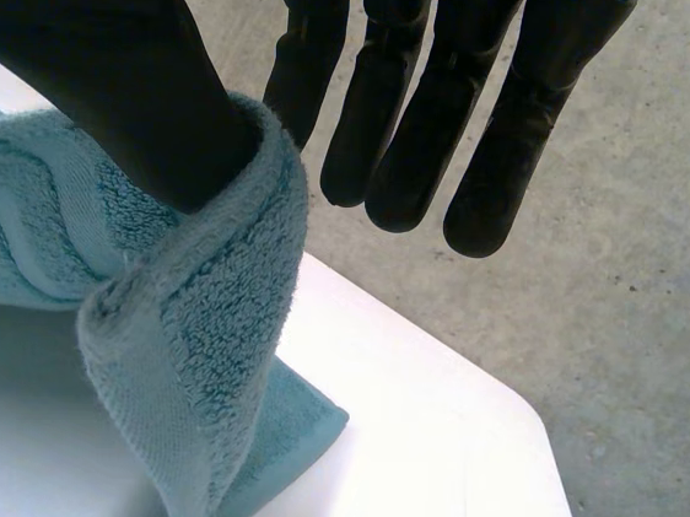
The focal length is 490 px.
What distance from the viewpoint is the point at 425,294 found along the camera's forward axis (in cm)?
71.3

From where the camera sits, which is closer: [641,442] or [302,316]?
[302,316]

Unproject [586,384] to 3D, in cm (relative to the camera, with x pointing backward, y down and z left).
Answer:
(-69.2, 17.7, -33.7)

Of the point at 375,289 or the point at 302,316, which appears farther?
the point at 375,289

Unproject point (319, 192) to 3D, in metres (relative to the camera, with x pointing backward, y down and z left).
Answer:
(-0.712, -0.098, 0.038)

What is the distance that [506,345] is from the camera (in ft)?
2.312

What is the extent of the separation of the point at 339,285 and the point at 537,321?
0.280 m

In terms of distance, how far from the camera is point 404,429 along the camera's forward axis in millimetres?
459

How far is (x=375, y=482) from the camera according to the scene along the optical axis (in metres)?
0.371

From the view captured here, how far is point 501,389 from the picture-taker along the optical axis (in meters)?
0.691

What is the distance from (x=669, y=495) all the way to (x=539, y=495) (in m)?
0.344

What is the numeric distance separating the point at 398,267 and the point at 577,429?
345 millimetres

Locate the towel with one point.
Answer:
(197,322)

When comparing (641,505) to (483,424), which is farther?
(641,505)

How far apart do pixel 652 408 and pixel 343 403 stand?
0.492 m

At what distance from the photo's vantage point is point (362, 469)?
0.376 m

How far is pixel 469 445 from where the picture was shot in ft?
1.641

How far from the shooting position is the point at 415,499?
381mm

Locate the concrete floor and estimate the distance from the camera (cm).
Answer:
(637, 322), 65.9 cm
